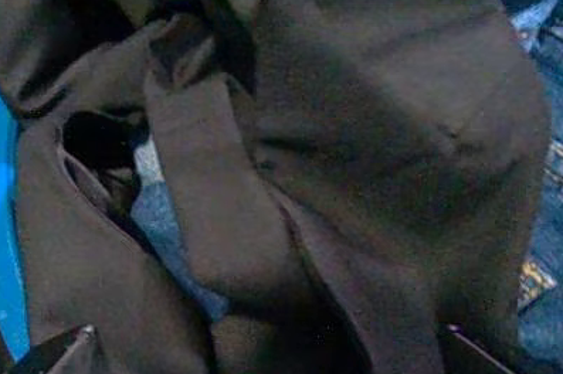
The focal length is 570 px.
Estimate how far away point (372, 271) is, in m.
0.106
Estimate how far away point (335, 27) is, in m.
0.104
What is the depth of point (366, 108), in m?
0.100
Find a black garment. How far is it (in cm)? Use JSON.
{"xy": [335, 92], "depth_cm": 10.3}
